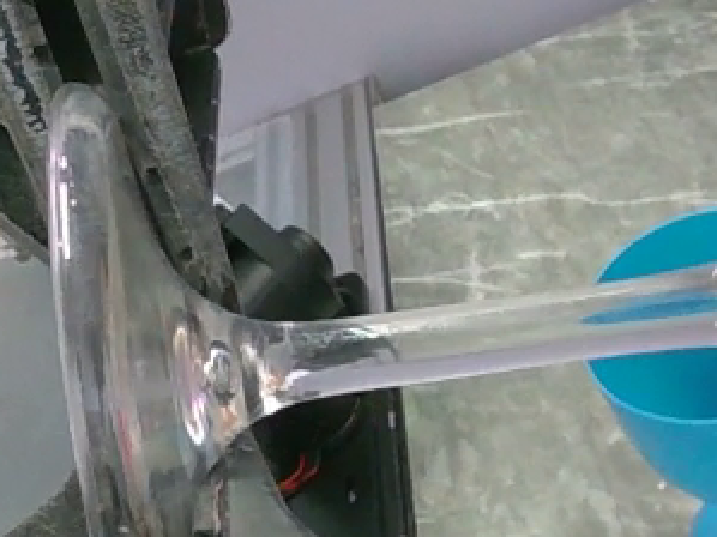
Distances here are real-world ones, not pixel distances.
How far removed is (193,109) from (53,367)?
580 millimetres

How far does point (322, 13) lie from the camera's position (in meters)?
0.735

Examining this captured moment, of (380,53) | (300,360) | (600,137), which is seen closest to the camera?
(300,360)

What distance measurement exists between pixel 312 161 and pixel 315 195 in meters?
0.035

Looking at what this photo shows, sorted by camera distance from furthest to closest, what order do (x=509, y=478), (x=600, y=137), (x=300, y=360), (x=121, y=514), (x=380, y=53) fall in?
(x=380, y=53), (x=600, y=137), (x=509, y=478), (x=300, y=360), (x=121, y=514)

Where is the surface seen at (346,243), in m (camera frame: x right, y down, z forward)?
(-0.010, -0.016, 0.679)

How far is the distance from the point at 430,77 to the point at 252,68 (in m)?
0.131

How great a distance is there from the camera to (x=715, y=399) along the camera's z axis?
15.75 inches

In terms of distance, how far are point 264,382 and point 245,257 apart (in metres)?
0.365

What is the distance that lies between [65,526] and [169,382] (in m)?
0.019

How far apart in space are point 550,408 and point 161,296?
1.458ft

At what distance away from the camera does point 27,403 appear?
0.702m

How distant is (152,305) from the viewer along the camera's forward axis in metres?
0.115

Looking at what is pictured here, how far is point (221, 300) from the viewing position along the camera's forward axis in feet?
0.416

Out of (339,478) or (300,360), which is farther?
(339,478)

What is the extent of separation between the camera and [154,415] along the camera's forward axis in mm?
104

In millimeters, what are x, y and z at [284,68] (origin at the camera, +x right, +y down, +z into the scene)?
(-57, -146, 766)

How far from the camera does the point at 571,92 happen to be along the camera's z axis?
0.690m

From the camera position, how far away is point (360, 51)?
761 millimetres

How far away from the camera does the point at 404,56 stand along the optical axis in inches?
30.10

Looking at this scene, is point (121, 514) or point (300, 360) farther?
point (300, 360)

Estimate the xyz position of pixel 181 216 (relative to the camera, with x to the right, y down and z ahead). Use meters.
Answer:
(-0.022, -0.006, 0.125)

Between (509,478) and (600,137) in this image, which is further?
(600,137)
